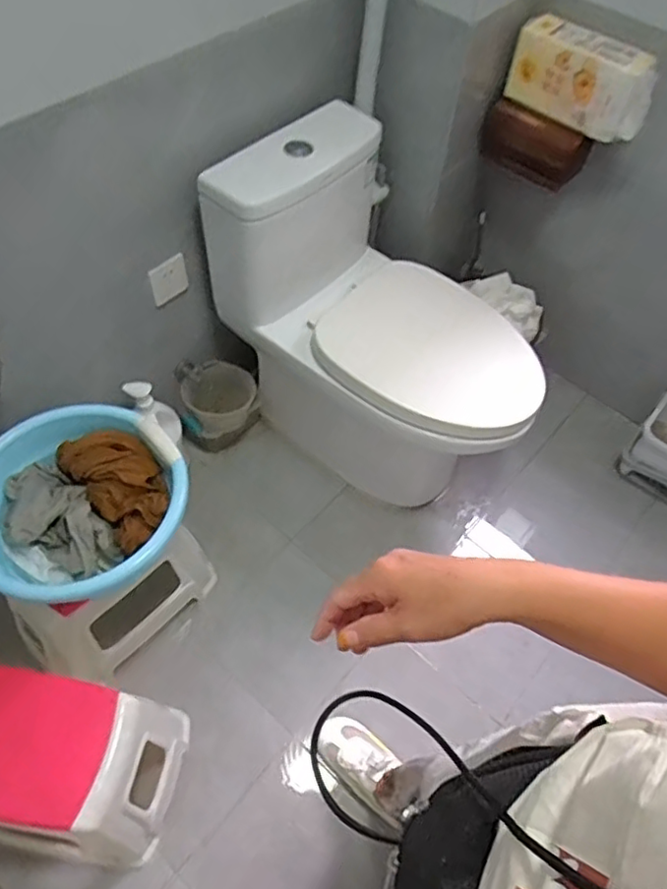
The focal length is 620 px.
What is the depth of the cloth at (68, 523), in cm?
102.5
